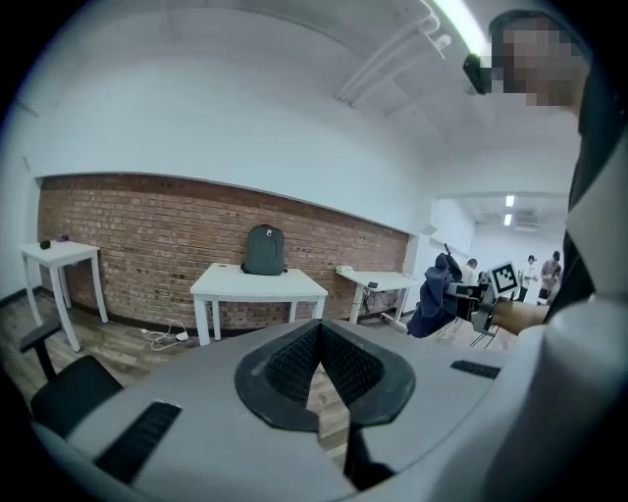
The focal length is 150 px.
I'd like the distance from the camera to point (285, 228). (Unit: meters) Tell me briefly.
From the lens, point (285, 228) is about 1.355 meters away.
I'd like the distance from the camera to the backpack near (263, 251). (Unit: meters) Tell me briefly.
From the lens, the backpack near (263, 251) is about 1.058 meters away.
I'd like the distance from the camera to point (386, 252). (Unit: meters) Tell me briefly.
From the lens, point (386, 252) is about 2.023 meters away.
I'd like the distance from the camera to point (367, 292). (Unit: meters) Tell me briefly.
From the lens, point (367, 292) is about 1.927 meters away.
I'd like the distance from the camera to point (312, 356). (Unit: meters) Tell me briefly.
From the lens, point (312, 356) is about 0.093 meters away.
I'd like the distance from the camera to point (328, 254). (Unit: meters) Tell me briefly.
From the lens, point (328, 254) is about 1.592 meters away.
